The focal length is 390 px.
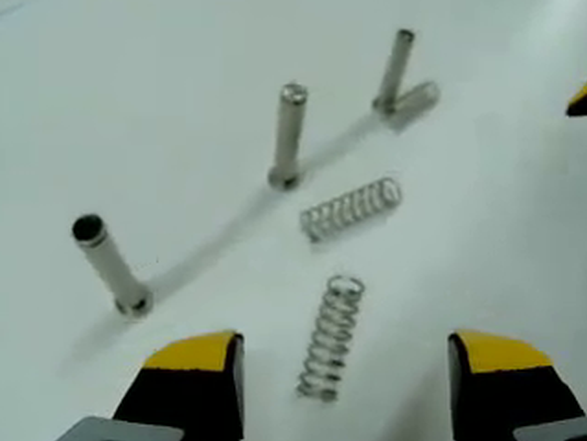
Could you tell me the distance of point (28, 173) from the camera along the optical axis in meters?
0.190

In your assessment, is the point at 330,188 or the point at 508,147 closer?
the point at 330,188

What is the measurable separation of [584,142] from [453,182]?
157mm

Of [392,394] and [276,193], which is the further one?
[276,193]

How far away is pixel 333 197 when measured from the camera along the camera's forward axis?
0.203 m

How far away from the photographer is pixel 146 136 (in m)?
0.216

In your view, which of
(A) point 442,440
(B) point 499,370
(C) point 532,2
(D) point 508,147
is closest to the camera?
(B) point 499,370

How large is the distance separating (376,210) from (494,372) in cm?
12.5

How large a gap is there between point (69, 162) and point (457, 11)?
1.377 ft

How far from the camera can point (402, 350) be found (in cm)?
15.8

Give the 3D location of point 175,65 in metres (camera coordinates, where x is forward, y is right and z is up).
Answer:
(0.259, -0.088, 0.109)

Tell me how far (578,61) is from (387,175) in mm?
358

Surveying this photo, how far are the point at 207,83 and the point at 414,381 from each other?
0.218 metres

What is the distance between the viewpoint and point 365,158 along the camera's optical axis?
0.727ft

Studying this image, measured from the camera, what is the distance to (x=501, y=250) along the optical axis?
0.190 m

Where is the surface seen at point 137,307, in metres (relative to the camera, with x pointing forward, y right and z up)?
(0.153, -0.066, -0.038)

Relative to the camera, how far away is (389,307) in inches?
6.66

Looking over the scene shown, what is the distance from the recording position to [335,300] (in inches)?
6.70

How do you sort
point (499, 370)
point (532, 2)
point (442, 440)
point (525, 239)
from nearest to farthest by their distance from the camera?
point (499, 370), point (442, 440), point (525, 239), point (532, 2)

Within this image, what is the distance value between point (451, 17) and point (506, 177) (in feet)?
0.799

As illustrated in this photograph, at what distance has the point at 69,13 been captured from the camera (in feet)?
0.980

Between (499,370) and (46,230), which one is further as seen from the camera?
(46,230)

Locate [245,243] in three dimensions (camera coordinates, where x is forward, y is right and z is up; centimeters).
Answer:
(18.3, -2.3, -1.1)
